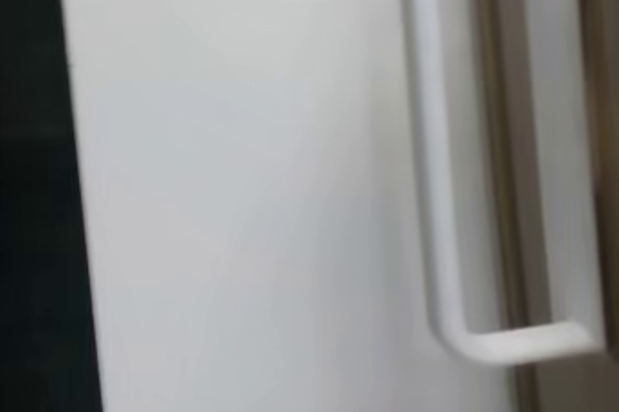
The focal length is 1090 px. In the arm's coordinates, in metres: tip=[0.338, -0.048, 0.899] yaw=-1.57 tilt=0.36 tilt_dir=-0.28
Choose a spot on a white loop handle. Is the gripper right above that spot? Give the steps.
White loop handle: at (499, 125)
Where the gripper would land: (205, 136)
Gap right in the picture ≈ 0.074 m
Gap up in the picture ≈ 0.005 m
Picture right, in the arm's axes = (cos(yaw), sin(yaw)) = (cos(-1.57), sin(-1.57)) = (0.001, -1.000)
Picture up, in the arm's axes = (-sin(yaw), cos(yaw)) = (1.000, 0.001)
Move = gap right · picture right + gap up · picture up = 0.074 · (0.001, -1.000) + 0.005 · (1.000, 0.001) = (0.005, -0.074) m
New position = tip + move = (0.338, -0.048) + (0.005, -0.074) = (0.343, -0.122) m
Length of the move = √(0.005² + (-0.074)²) = 0.074 m
Lined up (within 0.02 m)? 0.074 ≥ 0.02, so no
